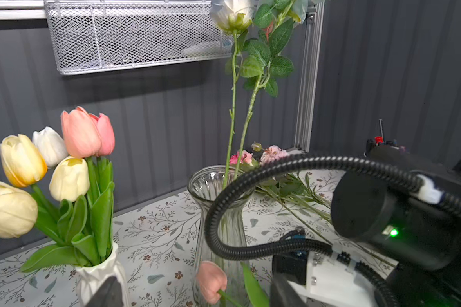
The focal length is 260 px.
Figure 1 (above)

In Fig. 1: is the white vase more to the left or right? Left
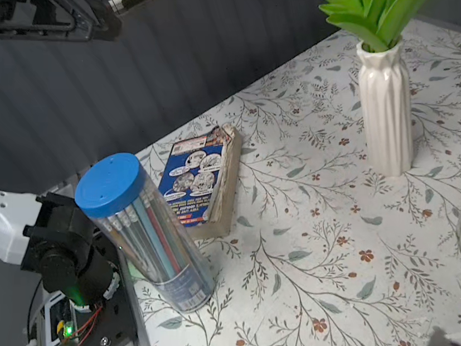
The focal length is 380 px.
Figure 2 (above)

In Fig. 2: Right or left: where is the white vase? Right
